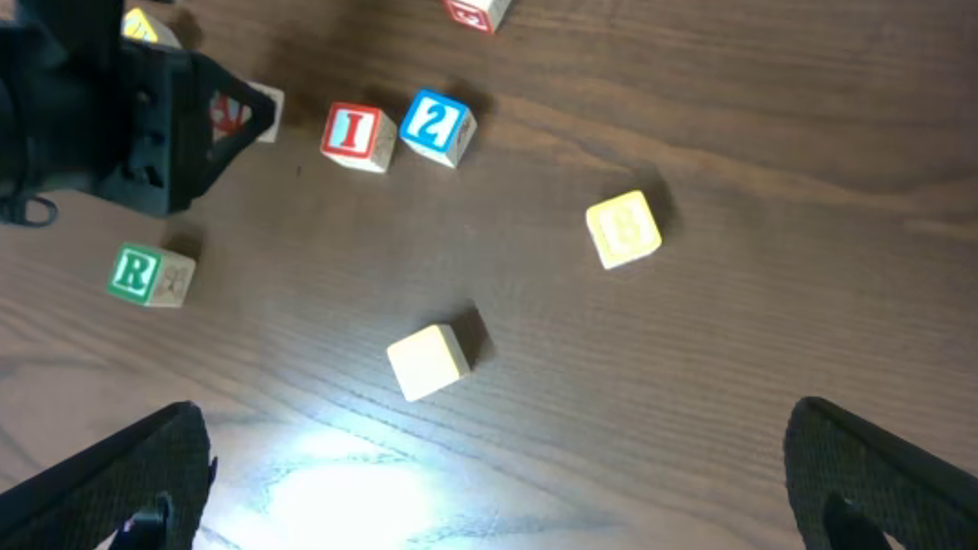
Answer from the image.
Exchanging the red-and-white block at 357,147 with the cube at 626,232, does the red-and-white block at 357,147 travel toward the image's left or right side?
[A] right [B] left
A

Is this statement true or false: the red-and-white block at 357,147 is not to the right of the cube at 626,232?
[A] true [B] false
A

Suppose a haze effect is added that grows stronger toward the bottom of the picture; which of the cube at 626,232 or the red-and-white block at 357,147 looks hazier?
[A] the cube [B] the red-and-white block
A

